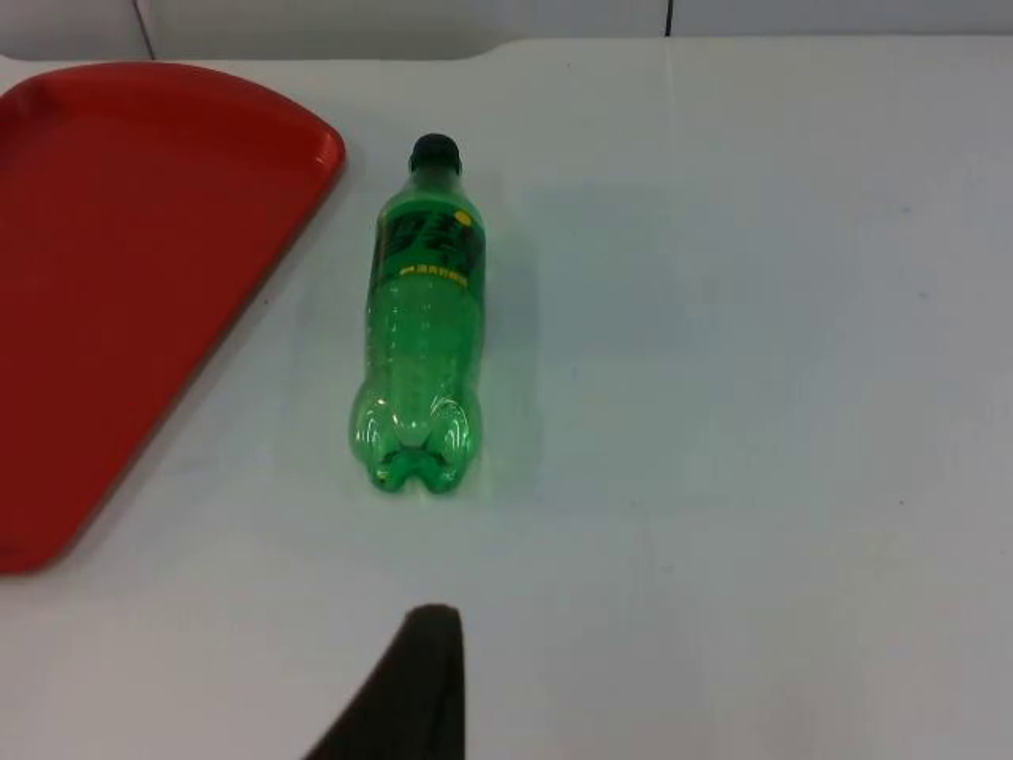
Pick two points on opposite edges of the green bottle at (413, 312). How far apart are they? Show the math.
Actual size ~ 5.7 cm
Endpoints: (367, 311), (481, 314)
Size in pixels = sqrt((481 - 367)**2 + (314 - 311)**2) = 114 px
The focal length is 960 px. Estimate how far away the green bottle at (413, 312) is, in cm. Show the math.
Depth = focal length * actual size / size in pixels = 960 * 5.7 / 114 = 48.0 cm
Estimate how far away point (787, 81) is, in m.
0.684
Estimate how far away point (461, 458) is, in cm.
45.0
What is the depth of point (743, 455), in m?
0.478
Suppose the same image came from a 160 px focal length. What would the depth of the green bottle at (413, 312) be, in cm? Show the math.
Depth = focal length * actual size / size in pixels = 160 * 5.7 / 114 = 8.0 cm
